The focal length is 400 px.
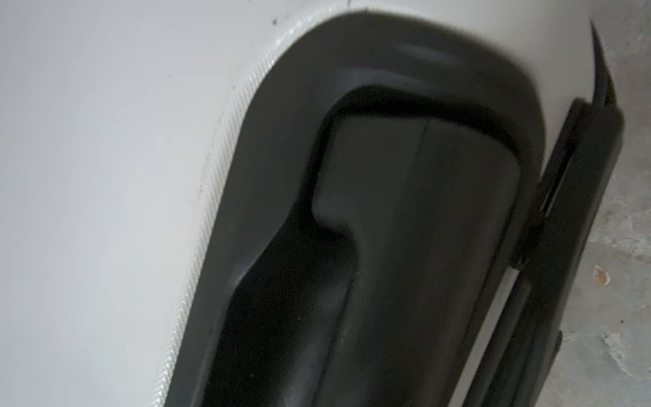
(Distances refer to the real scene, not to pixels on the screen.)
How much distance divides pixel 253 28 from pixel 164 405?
0.106 metres

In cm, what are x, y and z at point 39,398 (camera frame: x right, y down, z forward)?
(-12.8, 8.1, 17.1)

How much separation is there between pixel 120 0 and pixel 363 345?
15.3 centimetres

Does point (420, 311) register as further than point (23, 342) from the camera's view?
No

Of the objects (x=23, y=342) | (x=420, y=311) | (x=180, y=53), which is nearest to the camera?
(x=420, y=311)

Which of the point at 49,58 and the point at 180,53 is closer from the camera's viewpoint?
the point at 180,53

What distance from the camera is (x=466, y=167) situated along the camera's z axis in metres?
0.093

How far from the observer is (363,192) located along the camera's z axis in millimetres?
99

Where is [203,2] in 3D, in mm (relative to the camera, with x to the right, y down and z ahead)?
(-37, -55, 136)

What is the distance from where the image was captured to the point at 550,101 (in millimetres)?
108

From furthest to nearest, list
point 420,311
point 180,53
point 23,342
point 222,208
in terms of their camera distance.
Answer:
point 23,342 → point 180,53 → point 222,208 → point 420,311

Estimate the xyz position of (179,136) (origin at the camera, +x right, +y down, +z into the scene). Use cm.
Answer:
(-4.5, -1.8, 13.3)

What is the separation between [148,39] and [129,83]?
0.63 inches

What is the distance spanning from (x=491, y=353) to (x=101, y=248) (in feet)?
0.467

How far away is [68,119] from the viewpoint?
0.186m

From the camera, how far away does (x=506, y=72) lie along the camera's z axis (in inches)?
3.72

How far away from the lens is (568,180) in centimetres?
12.1

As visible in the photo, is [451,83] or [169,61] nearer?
[451,83]

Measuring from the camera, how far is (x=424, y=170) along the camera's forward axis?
94 mm

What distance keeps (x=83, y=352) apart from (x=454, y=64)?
15.7 centimetres

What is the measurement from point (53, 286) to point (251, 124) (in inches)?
4.95

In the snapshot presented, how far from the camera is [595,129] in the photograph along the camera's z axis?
0.121m

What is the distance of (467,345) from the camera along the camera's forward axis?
0.103 meters
